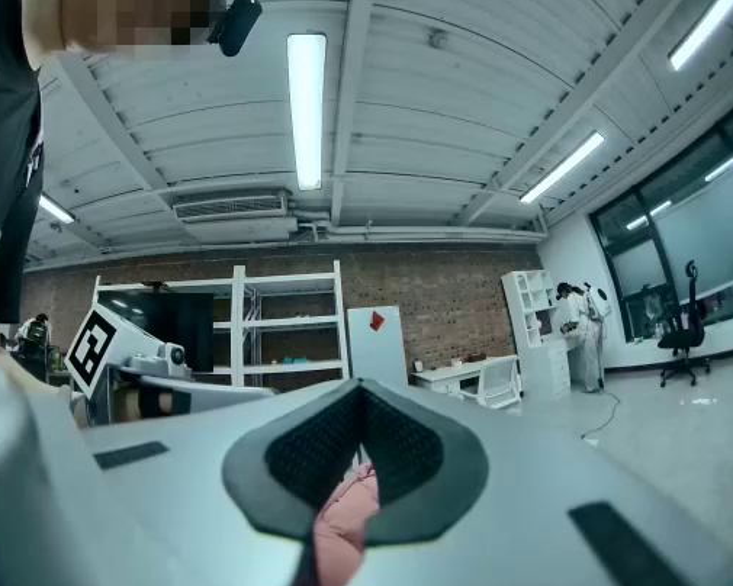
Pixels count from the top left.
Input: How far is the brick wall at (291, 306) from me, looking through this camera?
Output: About 2.50 m.
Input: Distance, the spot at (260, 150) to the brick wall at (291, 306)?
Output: About 1.69 m.
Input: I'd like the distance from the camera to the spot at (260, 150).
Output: About 1.54 m.
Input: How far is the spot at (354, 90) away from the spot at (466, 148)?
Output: About 1.32 m.
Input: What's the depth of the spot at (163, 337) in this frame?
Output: About 1.47 m.
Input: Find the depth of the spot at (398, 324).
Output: About 2.11 m.
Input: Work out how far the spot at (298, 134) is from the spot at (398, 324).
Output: About 1.79 m.
